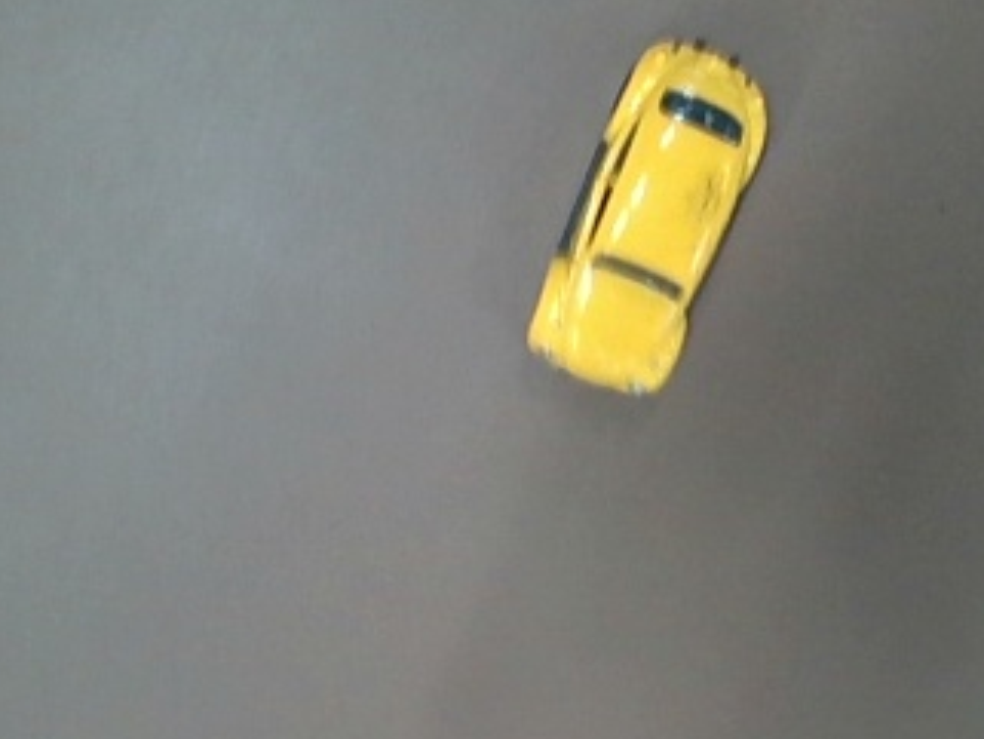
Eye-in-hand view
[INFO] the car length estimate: 4.0 inches.
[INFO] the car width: 1.7 inches.
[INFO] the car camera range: 13.8 inches.
